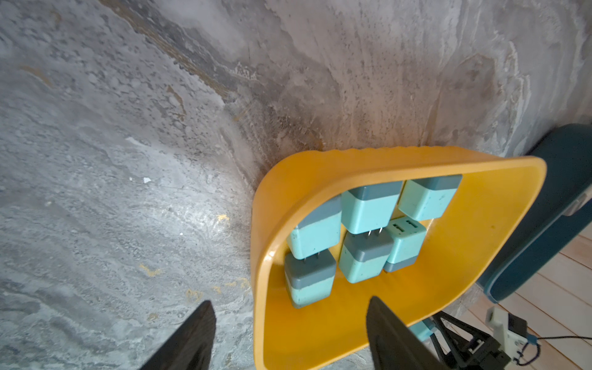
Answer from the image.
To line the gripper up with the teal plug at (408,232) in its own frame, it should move 11.3 centimetres to the right and 3.7 centimetres down.
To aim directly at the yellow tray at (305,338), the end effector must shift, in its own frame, down.
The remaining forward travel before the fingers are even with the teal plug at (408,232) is 9.9 centimetres.
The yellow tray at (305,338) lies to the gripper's right.
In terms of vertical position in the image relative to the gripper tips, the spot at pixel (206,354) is further down.
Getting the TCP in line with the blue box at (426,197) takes 11.7 centimetres to the right and 0.2 centimetres up.
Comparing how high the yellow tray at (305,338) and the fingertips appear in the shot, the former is lower.
